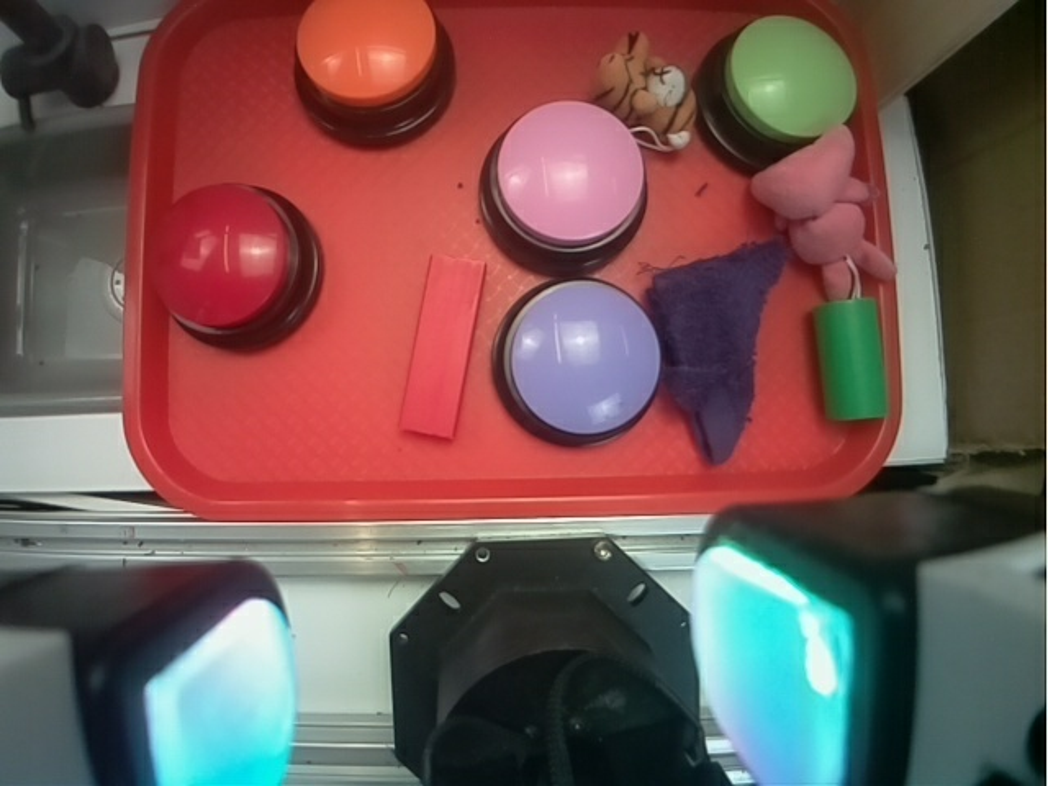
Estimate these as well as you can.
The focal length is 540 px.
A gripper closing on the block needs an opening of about 3 centimeters.
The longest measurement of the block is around 9 centimeters.
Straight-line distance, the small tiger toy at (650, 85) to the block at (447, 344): 16 centimeters.
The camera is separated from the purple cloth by 27 centimeters.
